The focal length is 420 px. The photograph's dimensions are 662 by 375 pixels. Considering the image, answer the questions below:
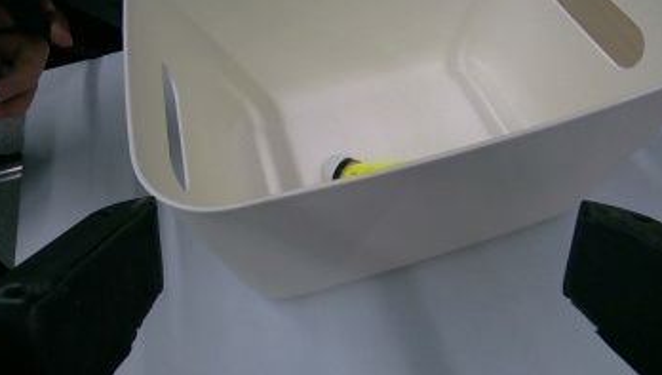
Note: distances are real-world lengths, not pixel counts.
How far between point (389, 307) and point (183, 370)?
0.134 m

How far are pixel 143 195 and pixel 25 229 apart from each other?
9.1cm

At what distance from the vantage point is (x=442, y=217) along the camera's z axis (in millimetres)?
207

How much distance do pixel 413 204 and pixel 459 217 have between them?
49 mm

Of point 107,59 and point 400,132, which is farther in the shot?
point 107,59

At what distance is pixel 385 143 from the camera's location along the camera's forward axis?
32.6 centimetres

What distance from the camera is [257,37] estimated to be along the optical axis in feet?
0.962

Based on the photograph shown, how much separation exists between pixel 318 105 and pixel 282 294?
0.538 ft

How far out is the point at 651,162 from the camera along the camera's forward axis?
31.3 centimetres

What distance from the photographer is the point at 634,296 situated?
73 mm

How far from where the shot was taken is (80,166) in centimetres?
33.3

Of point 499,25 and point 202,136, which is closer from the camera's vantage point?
point 202,136

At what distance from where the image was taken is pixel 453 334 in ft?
0.846

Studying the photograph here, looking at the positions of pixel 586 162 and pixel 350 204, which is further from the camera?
pixel 586 162

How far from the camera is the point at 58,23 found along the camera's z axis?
252mm

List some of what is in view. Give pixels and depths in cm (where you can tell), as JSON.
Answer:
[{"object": "marker", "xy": [366, 168]}, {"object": "bin", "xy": [451, 208], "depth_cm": 19.8}]

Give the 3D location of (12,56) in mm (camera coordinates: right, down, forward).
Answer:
(-212, -87, 265)

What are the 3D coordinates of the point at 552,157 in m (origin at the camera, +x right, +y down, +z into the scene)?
(0.096, -0.013, 0.181)
